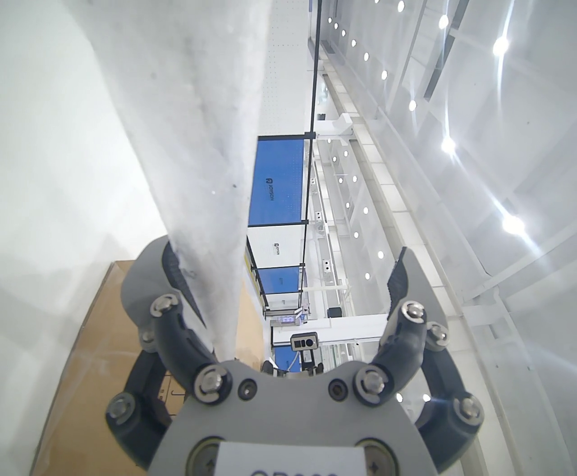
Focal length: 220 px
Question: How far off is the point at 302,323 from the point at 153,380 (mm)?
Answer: approx 6714 mm

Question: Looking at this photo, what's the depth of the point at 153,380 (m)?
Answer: Somewhere near 0.073 m.

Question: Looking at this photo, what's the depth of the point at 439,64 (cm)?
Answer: I'd estimate 512.2 cm.

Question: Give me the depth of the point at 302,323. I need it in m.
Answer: Depth: 6.306 m.

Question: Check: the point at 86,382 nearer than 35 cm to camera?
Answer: Yes.

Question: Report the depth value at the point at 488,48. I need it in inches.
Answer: The camera is 154.3 in from the point at 488,48.

